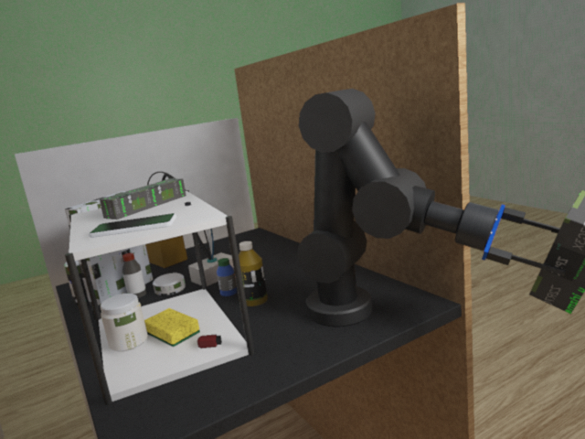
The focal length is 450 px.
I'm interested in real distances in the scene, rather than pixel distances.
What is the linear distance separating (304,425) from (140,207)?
49.44 inches

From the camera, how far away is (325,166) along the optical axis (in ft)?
2.899

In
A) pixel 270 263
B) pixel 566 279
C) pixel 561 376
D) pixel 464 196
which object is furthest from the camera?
pixel 561 376

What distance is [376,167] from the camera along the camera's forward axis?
0.844 m

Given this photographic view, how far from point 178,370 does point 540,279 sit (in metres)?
0.656

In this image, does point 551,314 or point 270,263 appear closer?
point 270,263

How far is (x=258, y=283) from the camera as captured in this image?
3.559ft

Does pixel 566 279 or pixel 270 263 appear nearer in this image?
pixel 566 279

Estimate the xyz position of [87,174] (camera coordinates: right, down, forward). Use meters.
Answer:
(-0.682, -0.151, 1.466)

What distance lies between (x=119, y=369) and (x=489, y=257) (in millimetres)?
706

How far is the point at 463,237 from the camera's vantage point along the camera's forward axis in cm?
80.1

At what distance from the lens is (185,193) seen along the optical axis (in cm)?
105.4

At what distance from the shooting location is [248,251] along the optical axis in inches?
42.43

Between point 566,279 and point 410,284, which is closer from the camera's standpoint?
point 566,279

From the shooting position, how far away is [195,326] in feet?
3.138

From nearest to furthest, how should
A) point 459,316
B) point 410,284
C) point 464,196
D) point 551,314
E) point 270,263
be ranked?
1. point 464,196
2. point 459,316
3. point 410,284
4. point 270,263
5. point 551,314

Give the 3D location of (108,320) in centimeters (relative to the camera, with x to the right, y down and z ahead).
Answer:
(-37.6, 20.6, 90.3)

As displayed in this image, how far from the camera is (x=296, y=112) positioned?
1.337 m

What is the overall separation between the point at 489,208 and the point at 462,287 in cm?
24.0

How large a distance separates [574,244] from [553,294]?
125 millimetres

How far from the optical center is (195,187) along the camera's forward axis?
1675 millimetres

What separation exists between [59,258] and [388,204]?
3.774 ft

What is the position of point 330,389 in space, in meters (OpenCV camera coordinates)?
(0.130, 0.588, 1.583)
